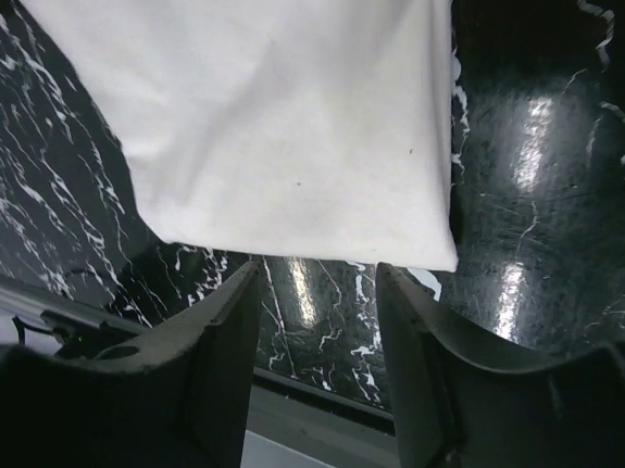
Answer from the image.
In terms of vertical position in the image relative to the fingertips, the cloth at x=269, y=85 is further up.
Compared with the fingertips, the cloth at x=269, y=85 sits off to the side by 2.4 centimeters left.
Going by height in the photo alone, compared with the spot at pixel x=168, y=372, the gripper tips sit higher.
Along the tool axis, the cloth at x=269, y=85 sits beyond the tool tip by 10.1 centimeters.
